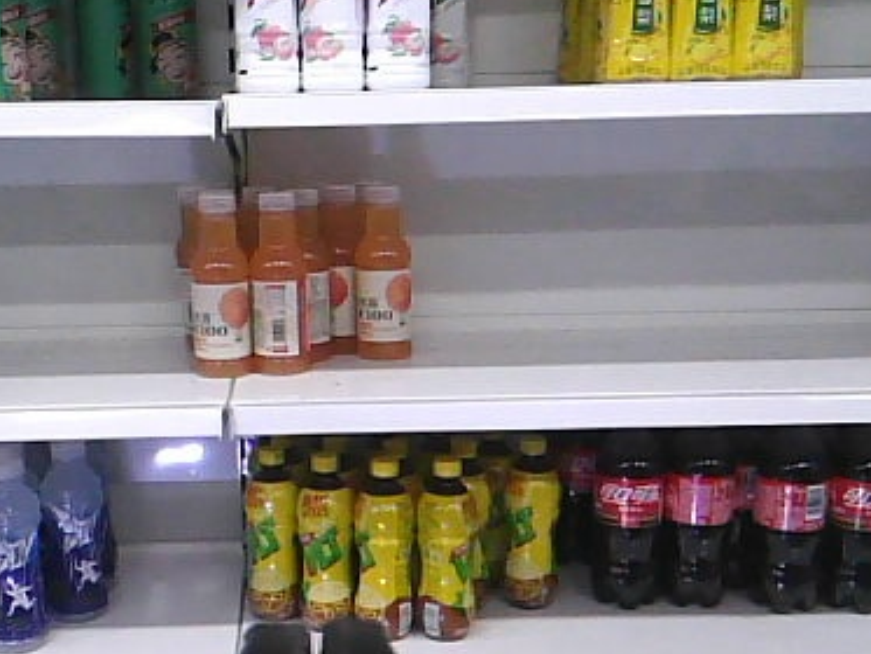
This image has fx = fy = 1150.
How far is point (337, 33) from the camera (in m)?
0.970
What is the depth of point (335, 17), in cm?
96.7
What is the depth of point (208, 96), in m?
1.108
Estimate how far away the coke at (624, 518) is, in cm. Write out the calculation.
Physical span ≈ 5.9 cm
Opposite edges: (595, 517), (658, 521)
Span in pixels = √((658 − 595)² + (521 − 517)²) = 63 px
Depth = focal length × physical span / span in pixels = 1150 × 5.9 / 63 = 107.7 cm
